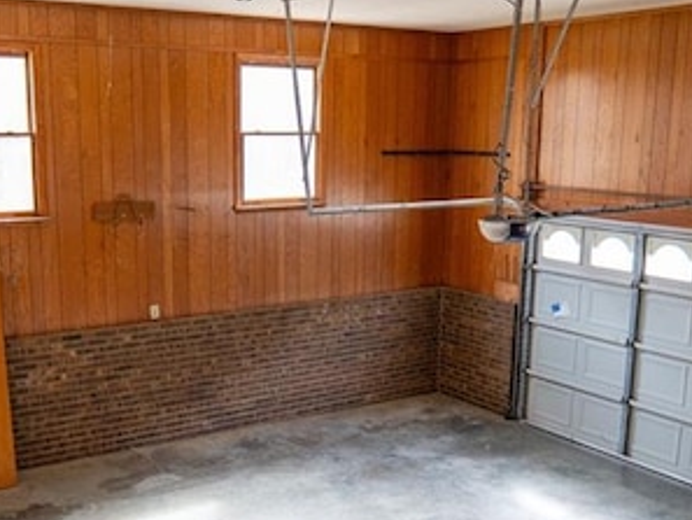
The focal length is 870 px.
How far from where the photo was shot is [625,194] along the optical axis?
23.3ft

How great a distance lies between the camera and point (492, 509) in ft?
20.1

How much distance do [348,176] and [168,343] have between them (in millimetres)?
2276

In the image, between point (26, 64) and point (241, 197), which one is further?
point (241, 197)

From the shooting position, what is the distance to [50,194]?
6.41 meters

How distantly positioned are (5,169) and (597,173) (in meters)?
4.68

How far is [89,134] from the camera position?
655cm

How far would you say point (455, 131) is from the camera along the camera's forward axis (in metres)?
8.59

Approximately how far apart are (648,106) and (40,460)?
5.46 metres

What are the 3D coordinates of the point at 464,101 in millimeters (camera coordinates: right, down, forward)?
(1123, -1508, 8505)

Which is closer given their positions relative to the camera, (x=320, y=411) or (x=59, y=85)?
(x=59, y=85)

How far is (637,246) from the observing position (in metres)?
6.94

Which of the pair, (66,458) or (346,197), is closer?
(66,458)

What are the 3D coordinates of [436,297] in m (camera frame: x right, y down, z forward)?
(0.90, 0.38, 8.81)

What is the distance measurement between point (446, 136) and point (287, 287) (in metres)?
2.23

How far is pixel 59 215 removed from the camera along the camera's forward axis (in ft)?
21.3

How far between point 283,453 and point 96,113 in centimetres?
309

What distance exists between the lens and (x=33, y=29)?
20.4 ft

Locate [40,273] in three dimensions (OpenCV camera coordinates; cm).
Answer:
(-232, 11, 645)

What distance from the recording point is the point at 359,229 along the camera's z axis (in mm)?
8248

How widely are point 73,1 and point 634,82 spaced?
14.1ft
